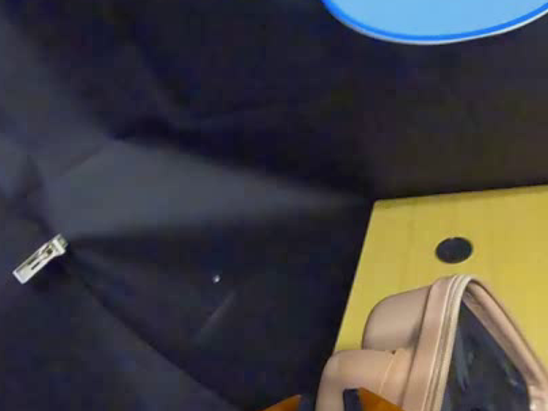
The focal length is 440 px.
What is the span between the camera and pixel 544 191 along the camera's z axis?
0.530m

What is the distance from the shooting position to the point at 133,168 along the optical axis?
0.574 meters

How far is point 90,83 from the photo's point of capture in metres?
0.504

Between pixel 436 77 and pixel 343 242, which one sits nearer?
pixel 436 77

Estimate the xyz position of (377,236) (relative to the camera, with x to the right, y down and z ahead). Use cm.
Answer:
(14.6, 5.1, 60.1)

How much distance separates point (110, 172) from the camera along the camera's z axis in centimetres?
57.0

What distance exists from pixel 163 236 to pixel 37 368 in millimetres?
279

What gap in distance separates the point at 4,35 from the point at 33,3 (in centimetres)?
6.2

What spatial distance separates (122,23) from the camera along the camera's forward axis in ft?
1.466

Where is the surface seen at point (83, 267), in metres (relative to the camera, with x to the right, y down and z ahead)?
(-0.273, 0.100, 0.572)

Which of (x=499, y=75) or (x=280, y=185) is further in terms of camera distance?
(x=280, y=185)

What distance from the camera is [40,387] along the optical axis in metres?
0.459

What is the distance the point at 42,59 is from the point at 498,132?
23.07 inches

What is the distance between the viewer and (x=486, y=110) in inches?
17.75

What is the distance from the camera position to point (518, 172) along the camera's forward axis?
0.524 meters

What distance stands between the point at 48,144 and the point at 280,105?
323 millimetres

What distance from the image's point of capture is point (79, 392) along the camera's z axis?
1.612 feet

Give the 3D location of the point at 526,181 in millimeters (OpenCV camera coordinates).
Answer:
(351, -38, 530)

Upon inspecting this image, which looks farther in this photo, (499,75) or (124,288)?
(124,288)

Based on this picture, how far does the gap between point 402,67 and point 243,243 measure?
1.217 ft

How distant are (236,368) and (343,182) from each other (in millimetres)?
376
